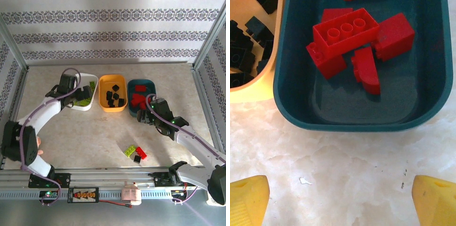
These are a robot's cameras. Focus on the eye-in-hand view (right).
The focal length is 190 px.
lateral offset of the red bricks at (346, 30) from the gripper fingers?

8 mm to the right

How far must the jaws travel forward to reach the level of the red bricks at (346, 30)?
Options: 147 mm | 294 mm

147 mm

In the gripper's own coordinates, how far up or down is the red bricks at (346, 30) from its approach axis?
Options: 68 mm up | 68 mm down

68 mm up

